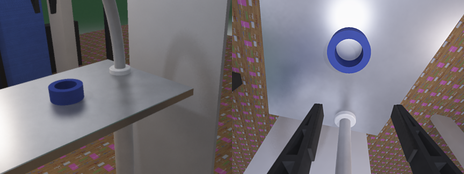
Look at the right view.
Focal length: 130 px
Query: Fingertips: closer than 53 centimeters to the roll of tape? (yes/no)
Result: yes
